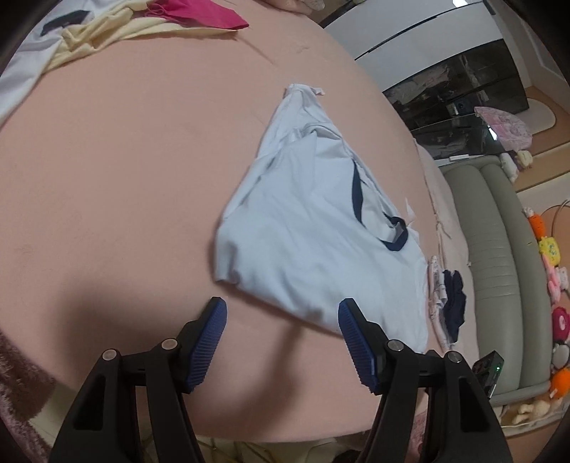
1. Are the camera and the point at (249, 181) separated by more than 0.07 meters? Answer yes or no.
yes
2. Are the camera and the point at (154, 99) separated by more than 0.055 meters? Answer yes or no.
yes
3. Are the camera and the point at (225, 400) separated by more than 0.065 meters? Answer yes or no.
yes
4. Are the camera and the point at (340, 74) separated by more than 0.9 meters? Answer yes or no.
no
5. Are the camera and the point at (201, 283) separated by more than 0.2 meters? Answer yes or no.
no
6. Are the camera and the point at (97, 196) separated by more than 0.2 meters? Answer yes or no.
no
